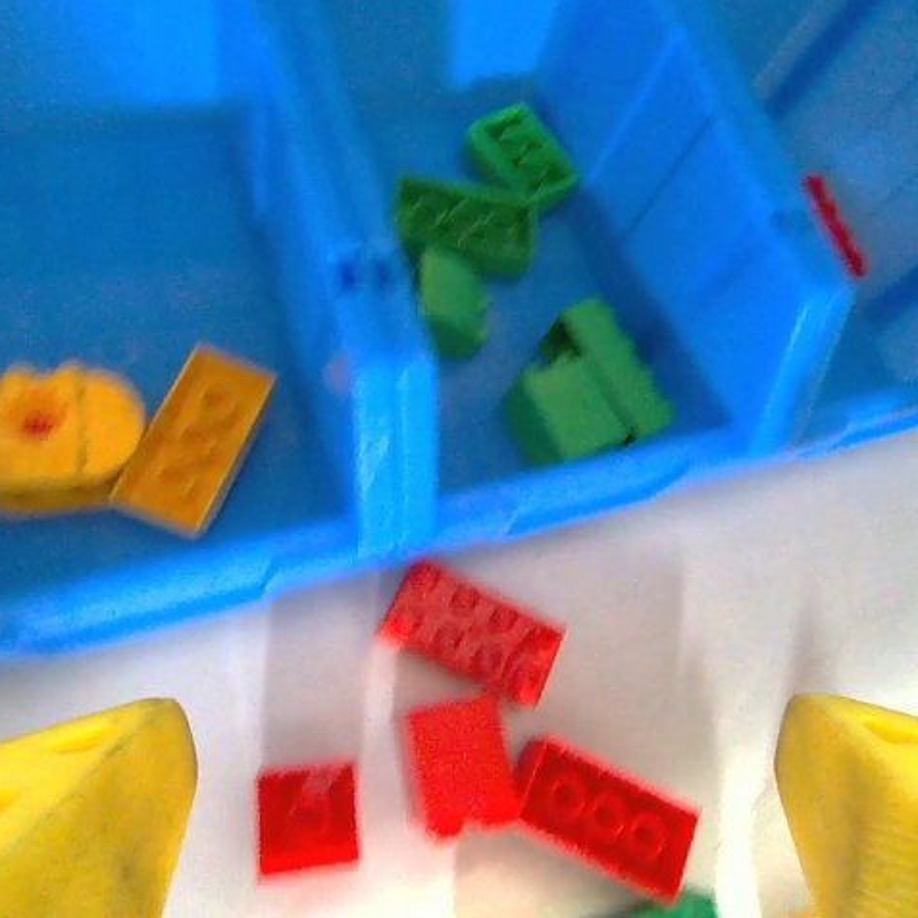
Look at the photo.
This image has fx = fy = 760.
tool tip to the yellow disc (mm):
212
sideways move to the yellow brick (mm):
left by 101
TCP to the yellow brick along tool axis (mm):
176
